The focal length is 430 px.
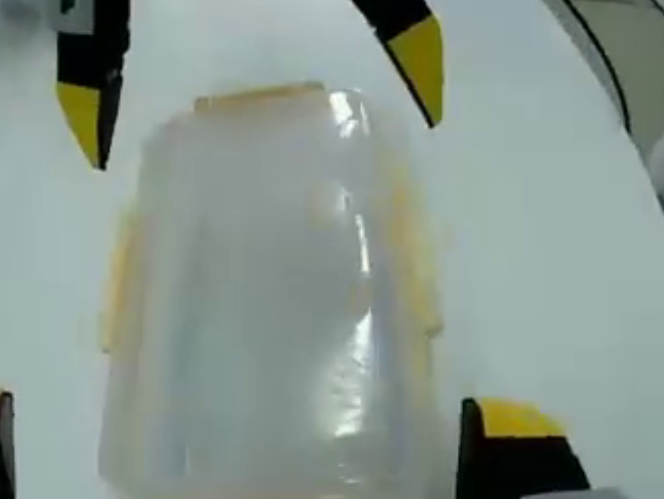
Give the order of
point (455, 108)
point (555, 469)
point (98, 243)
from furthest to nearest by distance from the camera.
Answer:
1. point (455, 108)
2. point (98, 243)
3. point (555, 469)

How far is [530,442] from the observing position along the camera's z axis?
8.4 centimetres

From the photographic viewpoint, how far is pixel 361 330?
20.2cm

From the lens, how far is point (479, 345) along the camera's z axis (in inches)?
7.92

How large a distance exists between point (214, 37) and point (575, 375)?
365 millimetres

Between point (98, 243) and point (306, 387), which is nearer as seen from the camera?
point (306, 387)

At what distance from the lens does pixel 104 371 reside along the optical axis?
20.4cm

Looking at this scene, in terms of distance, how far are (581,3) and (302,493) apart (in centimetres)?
230.2

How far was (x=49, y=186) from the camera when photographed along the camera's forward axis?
0.881ft

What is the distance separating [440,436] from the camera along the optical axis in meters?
0.183

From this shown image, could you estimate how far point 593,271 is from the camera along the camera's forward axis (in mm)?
211

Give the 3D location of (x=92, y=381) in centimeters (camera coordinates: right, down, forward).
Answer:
(-12.5, 7.6, 20.1)

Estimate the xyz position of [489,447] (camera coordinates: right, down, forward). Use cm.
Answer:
(3.8, 4.5, 8.6)

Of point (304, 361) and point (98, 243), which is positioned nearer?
point (304, 361)

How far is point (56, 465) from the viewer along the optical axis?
0.177 m

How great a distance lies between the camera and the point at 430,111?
15.4 centimetres

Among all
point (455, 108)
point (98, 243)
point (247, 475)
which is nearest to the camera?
point (247, 475)

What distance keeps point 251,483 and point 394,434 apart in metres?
0.067

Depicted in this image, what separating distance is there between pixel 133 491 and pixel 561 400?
8.37 inches

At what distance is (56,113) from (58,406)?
0.853 ft

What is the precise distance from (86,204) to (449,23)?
31.8 centimetres

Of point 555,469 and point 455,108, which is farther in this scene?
point 455,108

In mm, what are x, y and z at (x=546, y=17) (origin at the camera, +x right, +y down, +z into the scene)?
(208, -197, 316)
